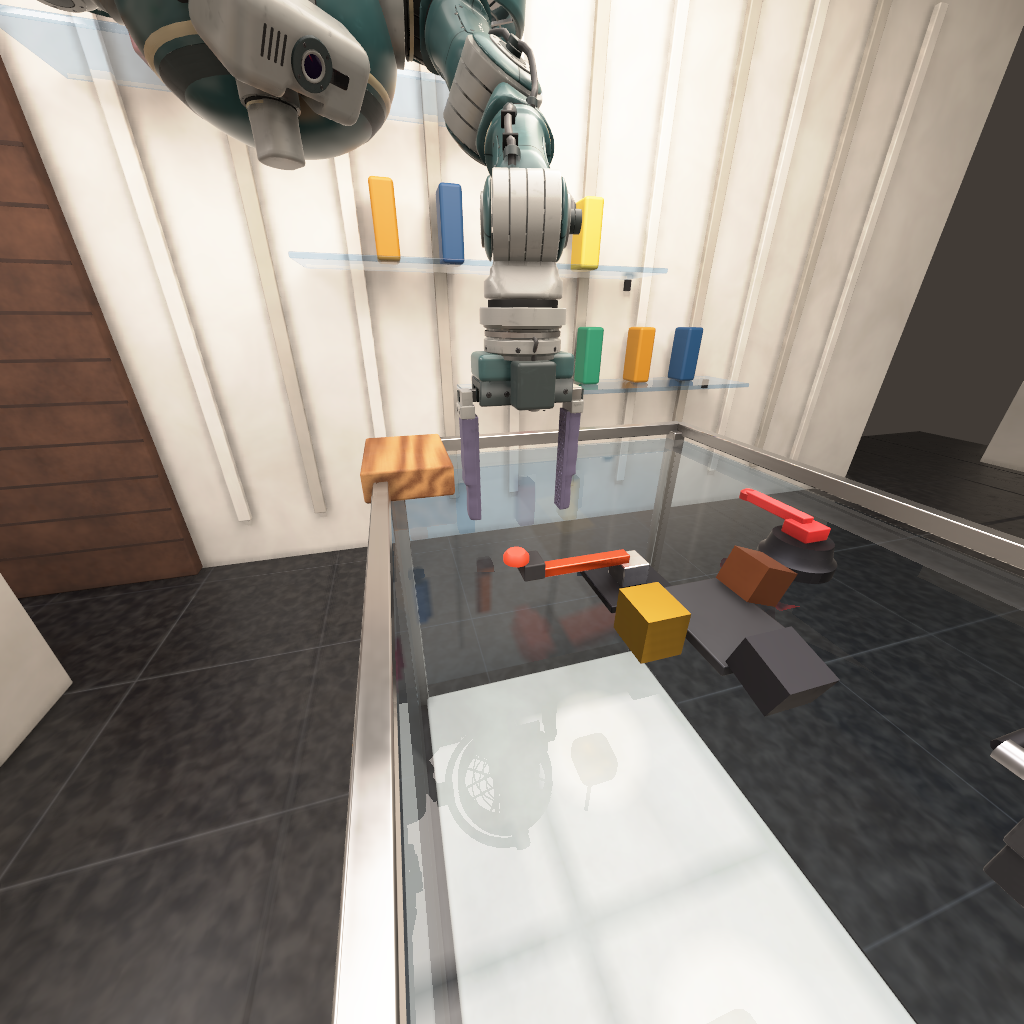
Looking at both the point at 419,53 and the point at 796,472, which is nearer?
the point at 419,53

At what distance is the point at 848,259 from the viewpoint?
7.597 feet

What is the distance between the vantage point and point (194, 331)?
162.9 cm

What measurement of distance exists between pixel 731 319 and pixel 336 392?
2184 millimetres

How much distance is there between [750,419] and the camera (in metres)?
2.61

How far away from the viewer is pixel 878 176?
7.071 ft

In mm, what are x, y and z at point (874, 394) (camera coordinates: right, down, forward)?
(2571, -833, 2820)

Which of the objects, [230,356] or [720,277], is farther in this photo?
[720,277]

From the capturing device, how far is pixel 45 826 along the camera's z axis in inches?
39.36

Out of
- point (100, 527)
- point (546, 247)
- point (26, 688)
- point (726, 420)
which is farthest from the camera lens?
point (726, 420)

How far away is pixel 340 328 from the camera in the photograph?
1765 mm

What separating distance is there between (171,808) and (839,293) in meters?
3.79

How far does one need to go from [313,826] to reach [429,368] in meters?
1.76

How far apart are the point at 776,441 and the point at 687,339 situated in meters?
1.22

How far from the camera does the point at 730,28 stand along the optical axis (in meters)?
1.70

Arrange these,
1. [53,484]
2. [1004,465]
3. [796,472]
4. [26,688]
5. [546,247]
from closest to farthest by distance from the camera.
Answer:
[546,247]
[796,472]
[26,688]
[53,484]
[1004,465]

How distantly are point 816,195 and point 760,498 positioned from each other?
8.506 feet

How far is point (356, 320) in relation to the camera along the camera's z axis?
1769 mm

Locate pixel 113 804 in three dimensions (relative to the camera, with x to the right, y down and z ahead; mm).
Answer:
(-1048, 769, 1046)

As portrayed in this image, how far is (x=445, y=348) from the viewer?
6.187 ft

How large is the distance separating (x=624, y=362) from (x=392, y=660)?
2.15m

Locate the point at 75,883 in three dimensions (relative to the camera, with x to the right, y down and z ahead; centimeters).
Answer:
(-98.8, 84.1, 89.9)

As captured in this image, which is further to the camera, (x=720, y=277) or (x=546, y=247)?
(x=720, y=277)
